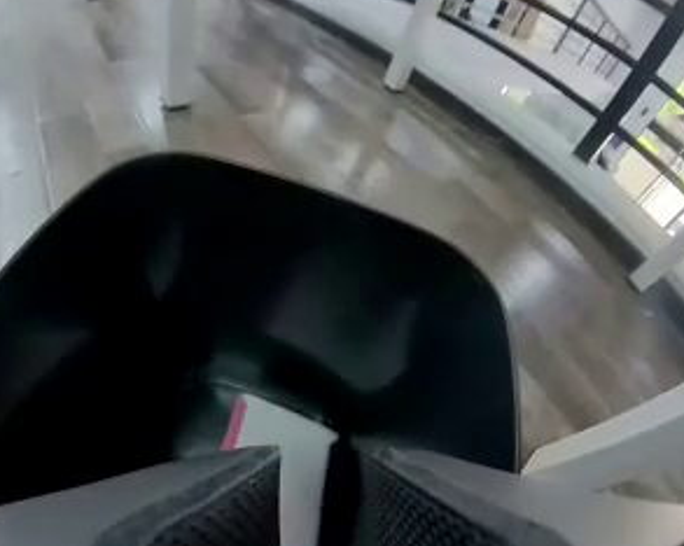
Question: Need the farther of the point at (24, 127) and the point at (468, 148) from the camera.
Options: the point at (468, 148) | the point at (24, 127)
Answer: the point at (468, 148)

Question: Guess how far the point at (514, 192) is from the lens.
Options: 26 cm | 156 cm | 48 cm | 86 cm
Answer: 86 cm

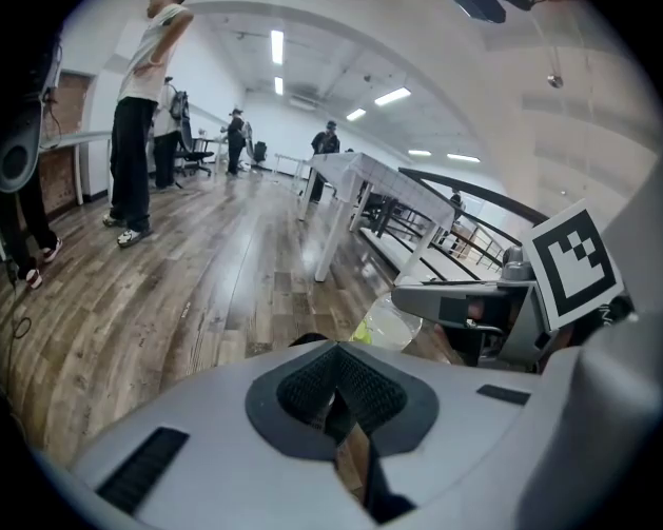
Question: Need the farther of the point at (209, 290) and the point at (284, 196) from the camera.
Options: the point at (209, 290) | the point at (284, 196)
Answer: the point at (284, 196)

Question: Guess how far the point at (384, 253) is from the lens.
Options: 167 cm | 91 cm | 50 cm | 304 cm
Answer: 167 cm

